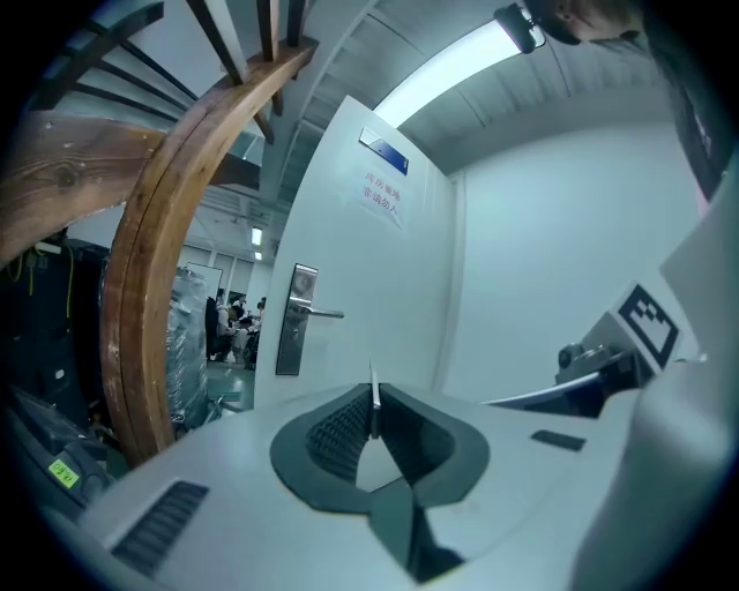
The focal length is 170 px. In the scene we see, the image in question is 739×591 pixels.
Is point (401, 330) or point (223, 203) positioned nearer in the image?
point (401, 330)

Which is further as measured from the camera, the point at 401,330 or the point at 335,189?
the point at 401,330

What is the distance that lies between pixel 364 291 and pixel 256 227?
348.3 centimetres

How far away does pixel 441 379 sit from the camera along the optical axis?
0.891 m

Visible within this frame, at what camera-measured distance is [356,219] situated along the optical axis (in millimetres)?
605

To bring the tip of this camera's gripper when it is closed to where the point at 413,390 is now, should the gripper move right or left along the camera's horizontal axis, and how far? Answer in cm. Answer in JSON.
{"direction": "right", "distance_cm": 1.8}

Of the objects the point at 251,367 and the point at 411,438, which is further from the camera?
the point at 251,367

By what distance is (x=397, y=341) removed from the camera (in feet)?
2.411

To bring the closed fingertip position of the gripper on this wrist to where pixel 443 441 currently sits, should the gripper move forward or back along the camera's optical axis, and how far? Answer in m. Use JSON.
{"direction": "back", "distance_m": 0.057}

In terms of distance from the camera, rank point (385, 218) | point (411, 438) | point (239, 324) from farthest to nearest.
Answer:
point (239, 324)
point (385, 218)
point (411, 438)

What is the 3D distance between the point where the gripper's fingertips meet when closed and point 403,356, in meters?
0.696

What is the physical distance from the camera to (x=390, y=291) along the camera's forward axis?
0.706 metres

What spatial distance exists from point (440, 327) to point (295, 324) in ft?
2.456

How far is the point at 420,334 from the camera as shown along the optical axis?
2.691 ft

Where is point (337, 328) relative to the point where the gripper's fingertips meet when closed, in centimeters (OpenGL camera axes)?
(-12.0, -5.4, -46.7)

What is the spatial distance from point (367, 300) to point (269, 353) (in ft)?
1.224

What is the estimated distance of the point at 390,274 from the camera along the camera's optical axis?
70.4cm

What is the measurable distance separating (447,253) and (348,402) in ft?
3.341

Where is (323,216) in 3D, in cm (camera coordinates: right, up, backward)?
(-15.6, 26.7, -53.6)

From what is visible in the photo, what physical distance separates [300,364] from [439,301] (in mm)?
732

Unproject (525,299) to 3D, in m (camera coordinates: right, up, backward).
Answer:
(0.711, -0.012, -0.644)

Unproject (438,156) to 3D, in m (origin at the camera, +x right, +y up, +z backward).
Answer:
(0.560, 1.174, -1.166)

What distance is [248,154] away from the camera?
7.165 feet

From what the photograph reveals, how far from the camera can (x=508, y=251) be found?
0.732m

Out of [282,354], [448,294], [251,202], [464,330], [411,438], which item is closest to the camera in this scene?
[411,438]

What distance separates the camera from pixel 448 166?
3.528 ft

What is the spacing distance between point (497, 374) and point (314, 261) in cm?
92.7
